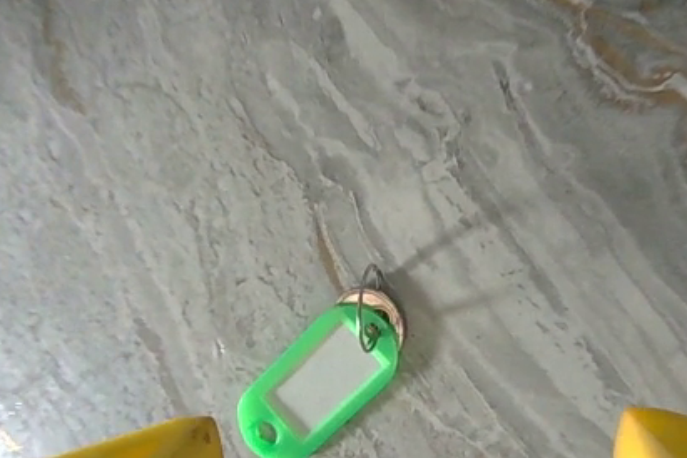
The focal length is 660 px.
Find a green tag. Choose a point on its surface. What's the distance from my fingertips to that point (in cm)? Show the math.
Where the fingertips would meet: pixel (419, 445), depth ≈ 9.3 cm
Green tag: pixel (326, 376), depth ≈ 15.3 cm
Forward = object depth - fingertip depth = 15.3 - 9.3 = 6.0 cm
Right of the fingertips ≈ -2.1 cm
Down from the fingertips ≈ 0.7 cm
Total distance = √(forward² + right² + down²) = √(6.0² + (-2.1)² + 0.7²) = 6.4 cm
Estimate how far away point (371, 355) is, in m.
0.149
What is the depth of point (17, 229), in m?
0.184
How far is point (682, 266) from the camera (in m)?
0.131
